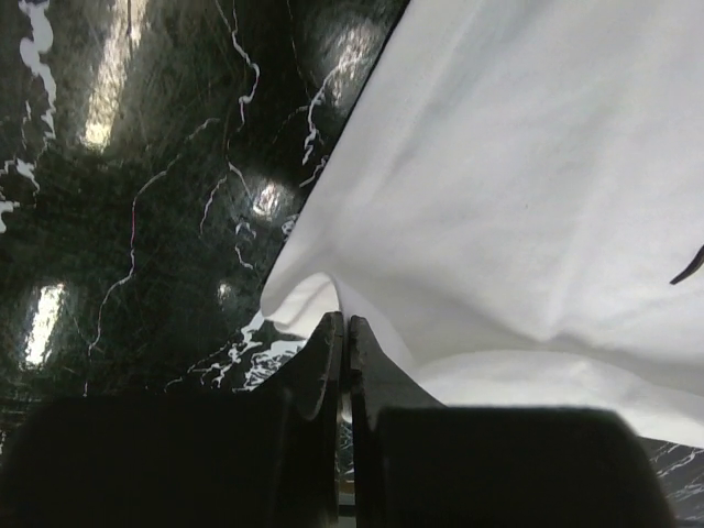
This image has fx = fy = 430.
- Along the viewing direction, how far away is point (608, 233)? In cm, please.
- 19.8 cm.
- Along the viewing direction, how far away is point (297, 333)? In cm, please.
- 20.9 cm.
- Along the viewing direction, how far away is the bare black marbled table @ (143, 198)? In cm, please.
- 15.0 cm.
